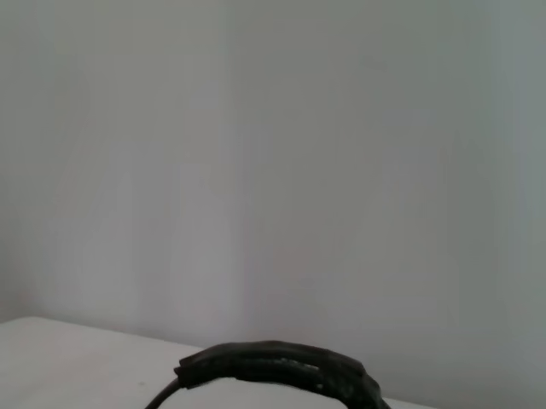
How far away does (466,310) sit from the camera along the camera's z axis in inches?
17.43

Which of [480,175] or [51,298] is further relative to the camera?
[51,298]

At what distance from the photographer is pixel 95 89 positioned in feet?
2.123

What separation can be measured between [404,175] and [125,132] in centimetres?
35.0

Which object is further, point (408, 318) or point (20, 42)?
point (20, 42)

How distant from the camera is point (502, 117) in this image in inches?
16.01

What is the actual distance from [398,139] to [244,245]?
0.676ft

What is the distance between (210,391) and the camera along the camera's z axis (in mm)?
483

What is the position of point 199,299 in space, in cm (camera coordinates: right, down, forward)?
(-9.3, 11.0, 60.7)

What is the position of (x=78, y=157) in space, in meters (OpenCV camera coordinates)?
(-0.263, -0.064, 0.683)

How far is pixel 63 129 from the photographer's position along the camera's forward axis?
690mm

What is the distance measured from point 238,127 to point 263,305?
0.633 feet

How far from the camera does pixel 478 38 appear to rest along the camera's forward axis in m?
0.408

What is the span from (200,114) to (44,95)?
0.269m

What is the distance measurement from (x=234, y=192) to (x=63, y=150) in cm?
28.2

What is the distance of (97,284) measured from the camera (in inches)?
27.59

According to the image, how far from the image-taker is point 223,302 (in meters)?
0.588

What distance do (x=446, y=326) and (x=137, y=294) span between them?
1.269 feet

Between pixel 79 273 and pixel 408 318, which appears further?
pixel 79 273

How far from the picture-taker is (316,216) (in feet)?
1.668

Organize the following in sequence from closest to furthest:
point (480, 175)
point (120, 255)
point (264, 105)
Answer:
point (480, 175)
point (264, 105)
point (120, 255)

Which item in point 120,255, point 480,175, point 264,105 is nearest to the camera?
point 480,175

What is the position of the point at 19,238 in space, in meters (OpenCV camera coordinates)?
(-0.389, 0.049, 0.781)
